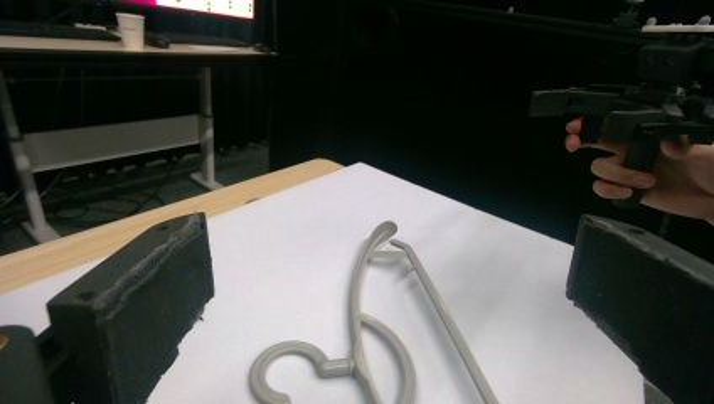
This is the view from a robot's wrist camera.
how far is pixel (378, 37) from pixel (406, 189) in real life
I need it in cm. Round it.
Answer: about 92 centimeters
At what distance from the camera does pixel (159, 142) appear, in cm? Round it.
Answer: about 181 centimeters
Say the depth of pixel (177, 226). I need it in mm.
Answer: about 77 millimeters
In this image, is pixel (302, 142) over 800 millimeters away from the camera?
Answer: yep
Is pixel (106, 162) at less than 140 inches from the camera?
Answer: yep
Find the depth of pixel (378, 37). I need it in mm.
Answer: about 1373 millimeters
